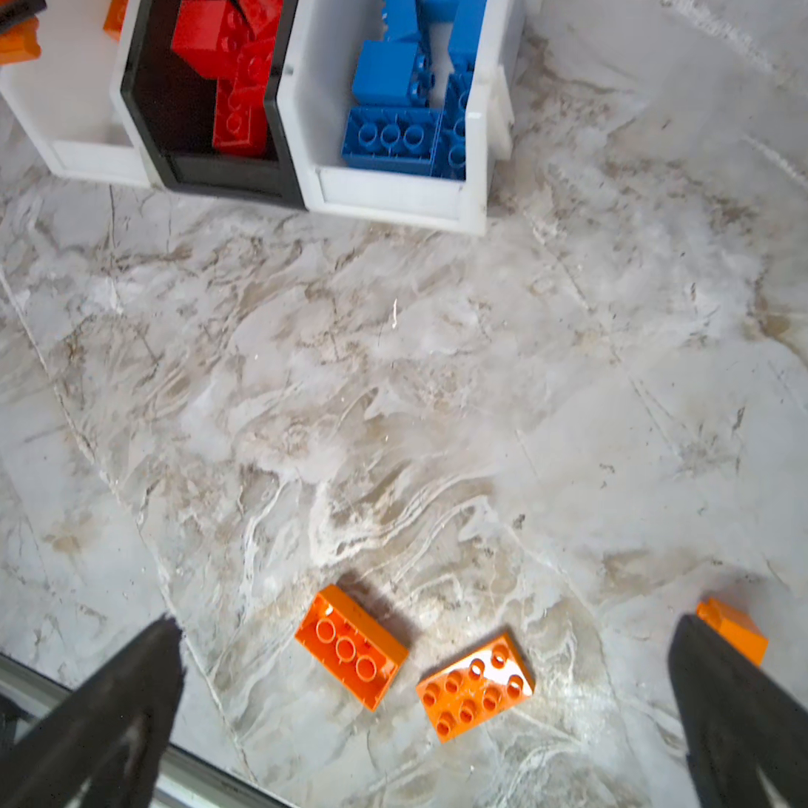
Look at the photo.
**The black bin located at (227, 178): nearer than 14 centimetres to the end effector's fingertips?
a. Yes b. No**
b.

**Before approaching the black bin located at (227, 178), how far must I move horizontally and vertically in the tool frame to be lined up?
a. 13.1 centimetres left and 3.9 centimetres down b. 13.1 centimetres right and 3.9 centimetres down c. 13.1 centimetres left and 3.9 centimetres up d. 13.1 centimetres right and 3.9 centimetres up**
c.

